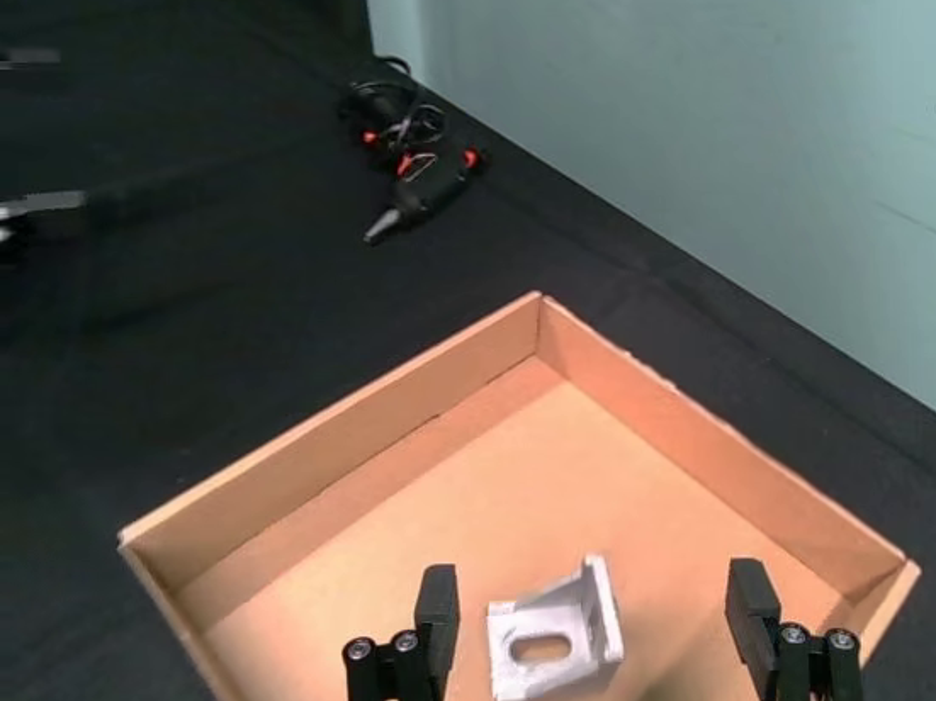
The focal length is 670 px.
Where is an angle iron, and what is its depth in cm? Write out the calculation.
Position in the image: (552, 632)
Edges: (535, 595), (571, 685)
Span in the image = sqrt((571 - 535)^2 + (685 - 595)^2) = 97 px
Physical span ≈ 3.3 cm
Distance from the camera = focal length * physical span / span in the image = 670 * 3.3 / 97 = 22.8 cm
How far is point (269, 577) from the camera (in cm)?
25.5
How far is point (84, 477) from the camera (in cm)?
27.9
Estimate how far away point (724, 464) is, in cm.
29.0
